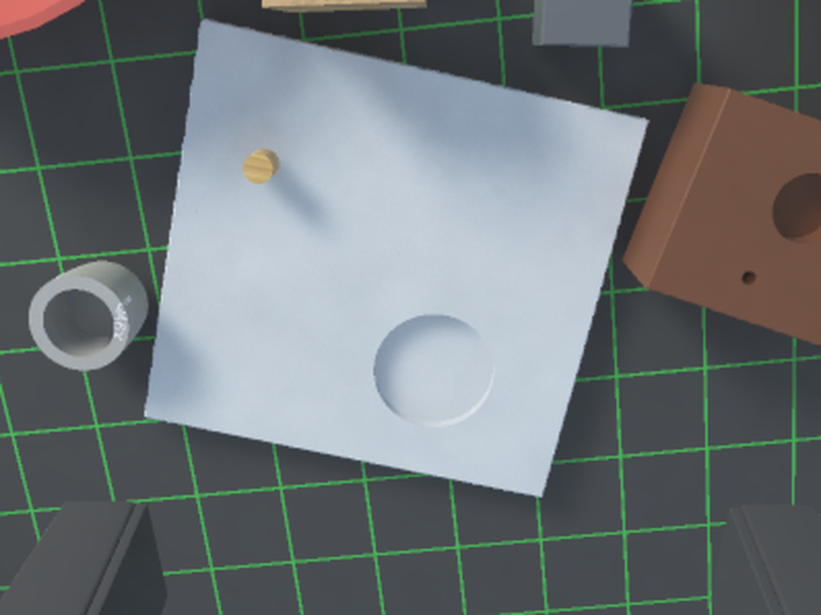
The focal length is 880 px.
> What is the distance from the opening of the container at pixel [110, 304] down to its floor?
0.02 meters
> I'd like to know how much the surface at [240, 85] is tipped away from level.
0 deg
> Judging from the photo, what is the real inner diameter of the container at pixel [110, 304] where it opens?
0.02 meters
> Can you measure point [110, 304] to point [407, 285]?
0.09 meters
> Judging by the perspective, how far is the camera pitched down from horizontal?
73 deg
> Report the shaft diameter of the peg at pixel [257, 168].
0.01 meters
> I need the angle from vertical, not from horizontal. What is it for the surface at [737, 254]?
90 deg
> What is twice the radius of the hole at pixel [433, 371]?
0.04 meters
